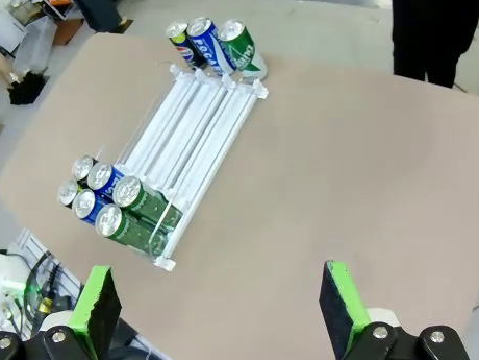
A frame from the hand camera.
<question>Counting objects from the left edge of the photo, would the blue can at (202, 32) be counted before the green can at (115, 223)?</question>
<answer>no</answer>
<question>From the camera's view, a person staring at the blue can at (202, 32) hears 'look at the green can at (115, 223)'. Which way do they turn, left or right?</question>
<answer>left</answer>
